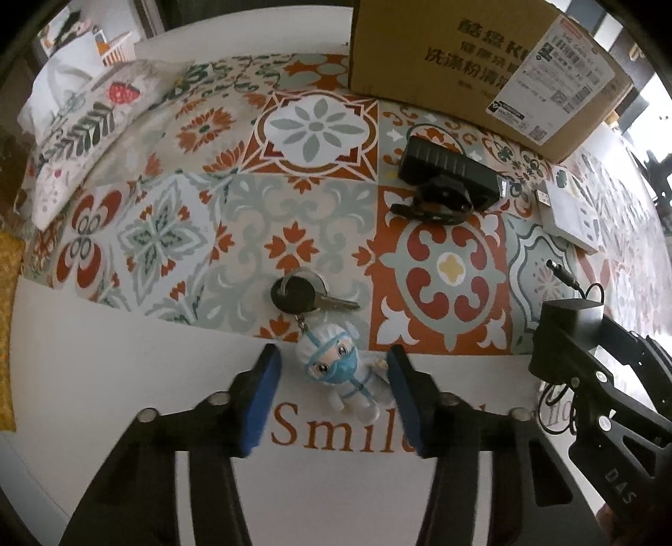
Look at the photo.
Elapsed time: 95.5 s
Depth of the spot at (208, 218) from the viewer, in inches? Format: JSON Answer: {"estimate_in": 5.7}
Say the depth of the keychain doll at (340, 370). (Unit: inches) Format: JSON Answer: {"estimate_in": 4.0}
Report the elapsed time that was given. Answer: The elapsed time is 95.5 s.
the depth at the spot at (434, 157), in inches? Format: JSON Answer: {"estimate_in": 5.1}
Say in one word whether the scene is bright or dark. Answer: Bright
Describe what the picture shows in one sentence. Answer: A black two-fingered gripper reaches toward a small doll keychain with a key on a table partly covered by a patterned mat, with a cardboard box and a black power adapter behind it.
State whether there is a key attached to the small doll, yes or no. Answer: Yes, there is a key.
